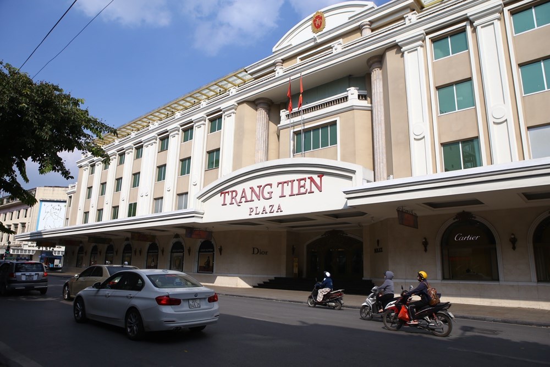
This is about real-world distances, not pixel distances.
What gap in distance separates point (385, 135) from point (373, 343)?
1498cm

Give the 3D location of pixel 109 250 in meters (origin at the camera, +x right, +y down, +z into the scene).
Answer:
(-17.18, 6.90, 39.72)

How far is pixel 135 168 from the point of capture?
3728 centimetres

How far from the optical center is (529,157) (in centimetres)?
1647

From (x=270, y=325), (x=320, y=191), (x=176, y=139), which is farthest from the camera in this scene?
(x=176, y=139)

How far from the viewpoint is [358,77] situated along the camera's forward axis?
979 inches

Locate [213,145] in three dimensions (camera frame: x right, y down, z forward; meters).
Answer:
(-4.90, -3.00, 30.34)

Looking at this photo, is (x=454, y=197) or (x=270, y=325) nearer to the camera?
(x=270, y=325)

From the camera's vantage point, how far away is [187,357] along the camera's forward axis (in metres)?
6.74

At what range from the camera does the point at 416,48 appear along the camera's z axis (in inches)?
809

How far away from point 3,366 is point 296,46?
2849 centimetres

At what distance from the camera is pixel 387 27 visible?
73.9 feet

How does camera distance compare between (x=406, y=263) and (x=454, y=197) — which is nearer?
(x=454, y=197)

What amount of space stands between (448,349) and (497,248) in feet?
33.4

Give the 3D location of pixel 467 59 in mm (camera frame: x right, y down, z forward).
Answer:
(9547, -6156, 18984)

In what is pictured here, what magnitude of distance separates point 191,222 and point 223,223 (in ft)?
6.45

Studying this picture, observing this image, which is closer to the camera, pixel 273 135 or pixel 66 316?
pixel 66 316

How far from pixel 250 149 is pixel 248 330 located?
65.1ft

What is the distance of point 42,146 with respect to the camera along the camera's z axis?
11484 mm

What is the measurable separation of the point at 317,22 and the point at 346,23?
3.82 meters

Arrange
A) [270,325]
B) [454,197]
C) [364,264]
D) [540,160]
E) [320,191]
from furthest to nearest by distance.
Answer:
1. [364,264]
2. [320,191]
3. [454,197]
4. [540,160]
5. [270,325]

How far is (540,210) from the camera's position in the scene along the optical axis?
15.5 metres

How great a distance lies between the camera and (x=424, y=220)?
18297 millimetres
